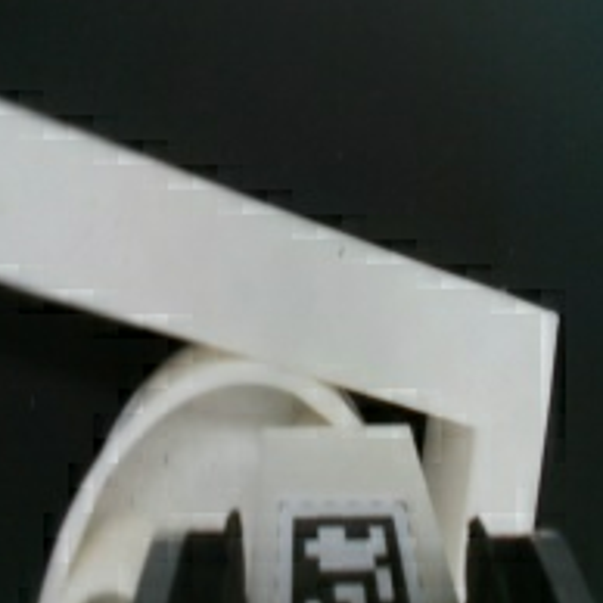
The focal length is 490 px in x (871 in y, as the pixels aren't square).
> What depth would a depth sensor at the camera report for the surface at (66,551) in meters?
around 0.117 meters
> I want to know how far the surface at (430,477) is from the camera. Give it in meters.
around 0.149 meters
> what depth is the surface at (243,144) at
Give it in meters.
around 0.143 meters
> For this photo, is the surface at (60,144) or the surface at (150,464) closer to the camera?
the surface at (60,144)
